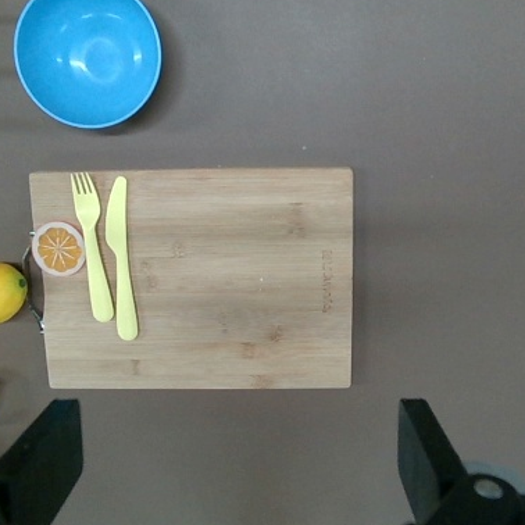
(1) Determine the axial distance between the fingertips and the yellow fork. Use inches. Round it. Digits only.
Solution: 15
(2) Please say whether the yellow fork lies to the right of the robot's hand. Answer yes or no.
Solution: No
